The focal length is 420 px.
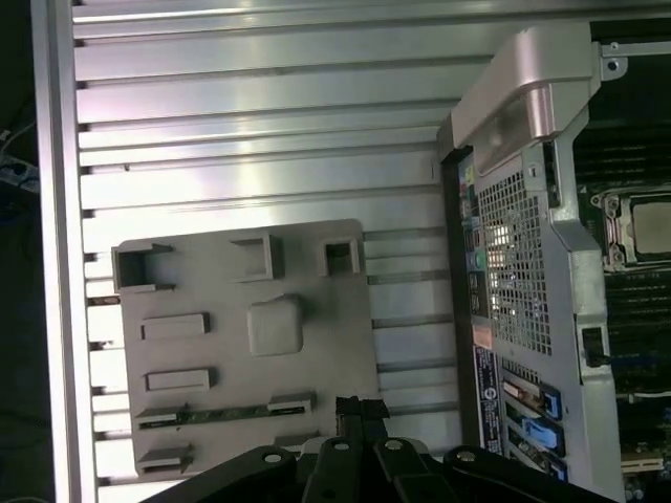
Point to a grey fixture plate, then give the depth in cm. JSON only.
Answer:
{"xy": [315, 314], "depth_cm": 36.6}

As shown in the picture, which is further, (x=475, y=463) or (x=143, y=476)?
(x=143, y=476)

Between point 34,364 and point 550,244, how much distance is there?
1.37m

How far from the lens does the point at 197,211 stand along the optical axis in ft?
1.23

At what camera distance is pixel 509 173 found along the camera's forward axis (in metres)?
0.27

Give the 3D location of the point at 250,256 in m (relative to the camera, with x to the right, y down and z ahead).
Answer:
(-0.073, -0.001, 0.365)

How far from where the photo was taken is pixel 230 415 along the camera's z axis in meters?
0.35

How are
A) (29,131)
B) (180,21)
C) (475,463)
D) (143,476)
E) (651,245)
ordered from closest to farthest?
1. (475,463)
2. (143,476)
3. (651,245)
4. (180,21)
5. (29,131)

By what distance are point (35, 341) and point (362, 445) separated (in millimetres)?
1354

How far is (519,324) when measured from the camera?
27.0cm

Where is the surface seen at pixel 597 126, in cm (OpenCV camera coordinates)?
(23.2, -11.6, 36.3)

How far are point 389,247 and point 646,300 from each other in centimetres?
22.9

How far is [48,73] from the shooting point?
37.5cm

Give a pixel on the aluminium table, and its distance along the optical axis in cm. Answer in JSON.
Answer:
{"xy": [263, 127], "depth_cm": 37.9}

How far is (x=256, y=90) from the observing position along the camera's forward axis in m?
0.38

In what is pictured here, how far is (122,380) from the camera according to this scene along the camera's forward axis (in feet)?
1.20

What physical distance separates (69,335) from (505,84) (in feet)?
1.31

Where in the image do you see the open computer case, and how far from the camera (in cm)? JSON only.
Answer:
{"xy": [525, 274], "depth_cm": 25.7}

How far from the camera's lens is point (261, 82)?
0.38 meters

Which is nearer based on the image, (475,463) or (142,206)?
(475,463)
